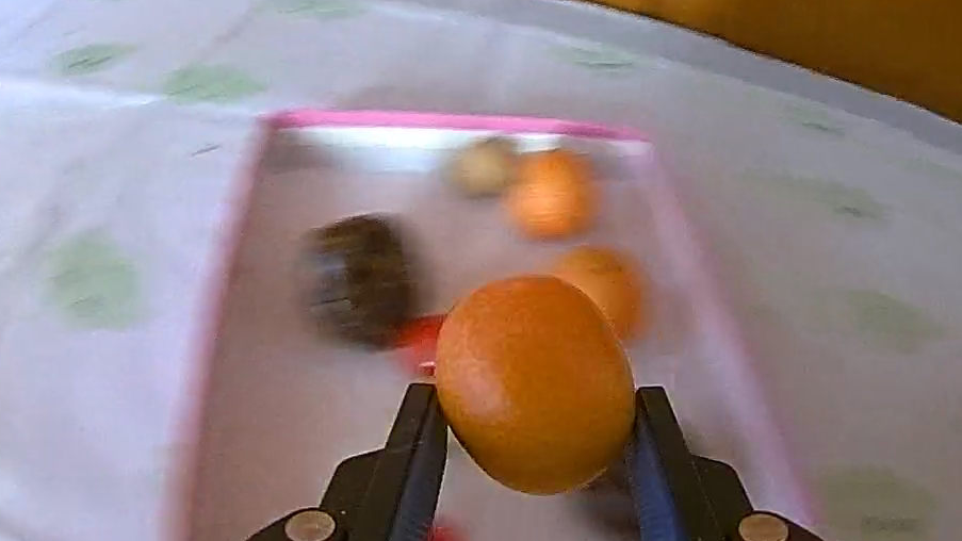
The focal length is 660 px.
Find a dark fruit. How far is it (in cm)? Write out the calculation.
Location: (358, 279)
Edges: (362, 215), (366, 349)
Span in the image = √((366 − 362)² + (349 − 215)²) = 134 px
Real span ≈ 4.8 cm
Depth = focal length × real span ÷ span in the image = 660 × 4.8 ÷ 134 = 23.6 cm
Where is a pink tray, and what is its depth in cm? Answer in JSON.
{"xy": [666, 219], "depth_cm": 29.1}
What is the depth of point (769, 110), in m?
0.446
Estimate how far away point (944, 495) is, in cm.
23.2
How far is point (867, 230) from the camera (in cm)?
36.6
